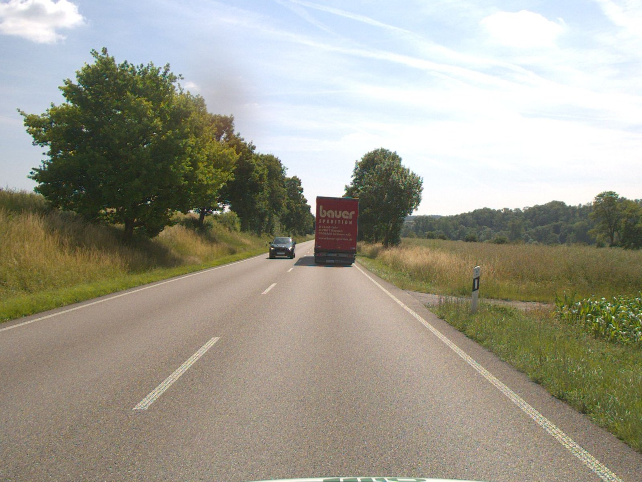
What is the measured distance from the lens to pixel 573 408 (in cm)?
596

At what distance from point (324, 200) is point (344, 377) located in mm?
31060

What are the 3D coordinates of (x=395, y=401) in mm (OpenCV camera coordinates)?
(703, 1447, 6142)

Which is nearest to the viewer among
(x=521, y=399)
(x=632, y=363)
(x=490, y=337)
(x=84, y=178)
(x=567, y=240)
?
(x=521, y=399)

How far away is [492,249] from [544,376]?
24.3 metres

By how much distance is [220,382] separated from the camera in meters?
6.93

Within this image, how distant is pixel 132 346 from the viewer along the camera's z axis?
30.3 ft

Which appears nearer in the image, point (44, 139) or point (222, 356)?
point (222, 356)

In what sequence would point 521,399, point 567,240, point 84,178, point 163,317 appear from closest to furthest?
point 521,399, point 163,317, point 567,240, point 84,178

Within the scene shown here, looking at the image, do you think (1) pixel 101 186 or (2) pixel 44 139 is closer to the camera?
(1) pixel 101 186

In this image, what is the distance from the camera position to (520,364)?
311 inches

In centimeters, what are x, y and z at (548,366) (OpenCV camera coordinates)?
(253, 132, 712)

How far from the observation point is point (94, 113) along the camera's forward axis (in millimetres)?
28876

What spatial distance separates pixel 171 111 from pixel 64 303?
1638cm

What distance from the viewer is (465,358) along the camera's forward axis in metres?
8.45

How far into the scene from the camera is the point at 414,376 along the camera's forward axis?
7317 millimetres

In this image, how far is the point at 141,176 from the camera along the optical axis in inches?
1247

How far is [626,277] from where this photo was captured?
22380mm

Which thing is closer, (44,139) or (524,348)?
(524,348)

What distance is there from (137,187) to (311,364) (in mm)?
21405

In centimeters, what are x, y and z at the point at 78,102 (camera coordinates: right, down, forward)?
(-1055, -572, 2842)

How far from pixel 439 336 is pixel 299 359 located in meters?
3.02

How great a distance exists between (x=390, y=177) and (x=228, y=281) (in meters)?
40.2
